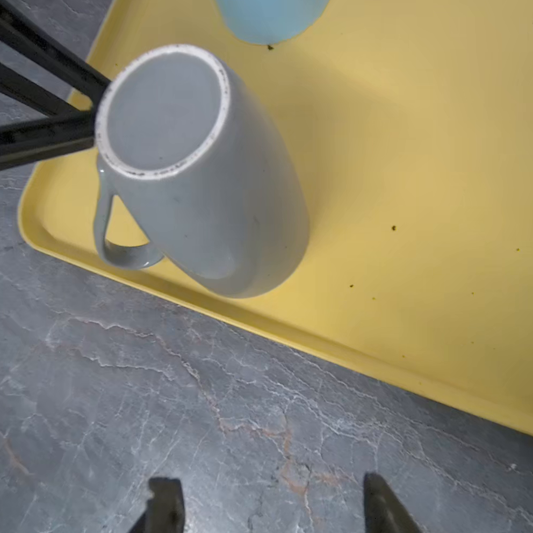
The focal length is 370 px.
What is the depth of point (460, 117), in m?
0.210
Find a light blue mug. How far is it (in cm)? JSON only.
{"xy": [266, 11], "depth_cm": 23.1}
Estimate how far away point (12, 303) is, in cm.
25.8
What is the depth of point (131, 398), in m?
0.222
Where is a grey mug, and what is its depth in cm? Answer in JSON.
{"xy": [194, 163], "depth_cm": 12.3}
